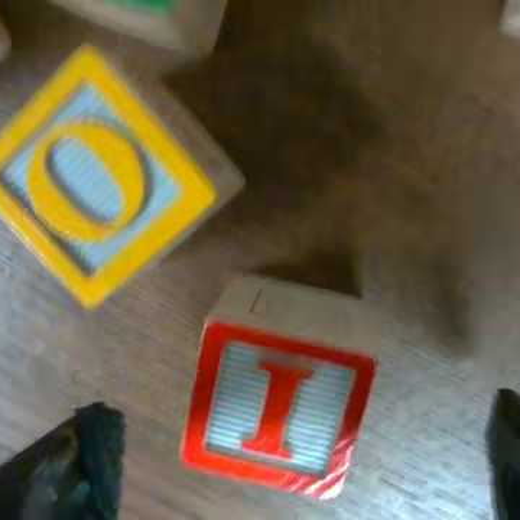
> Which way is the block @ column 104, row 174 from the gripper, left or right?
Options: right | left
left
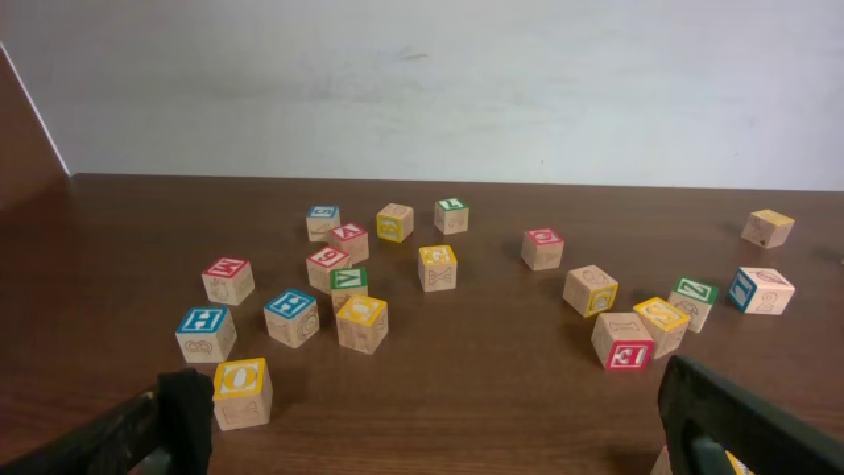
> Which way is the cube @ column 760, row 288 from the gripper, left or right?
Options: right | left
right
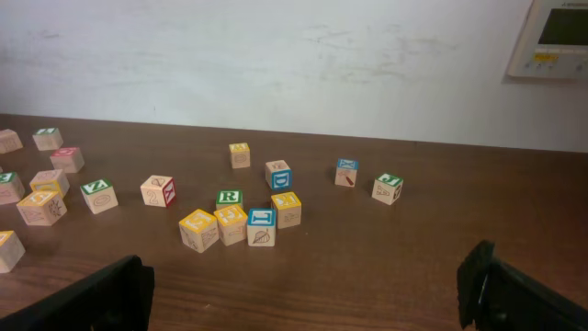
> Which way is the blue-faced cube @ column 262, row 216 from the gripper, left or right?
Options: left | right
left
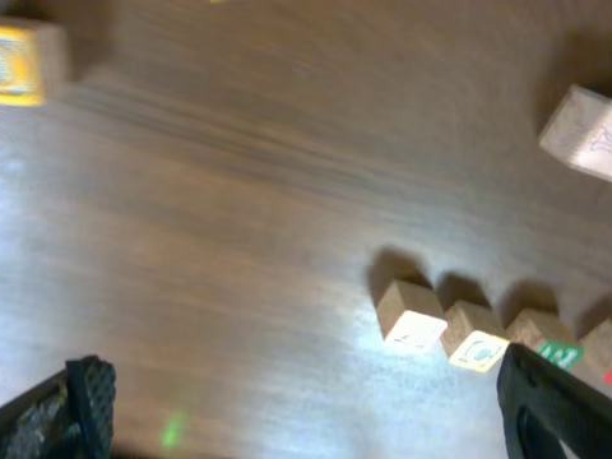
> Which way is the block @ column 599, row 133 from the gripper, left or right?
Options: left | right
right
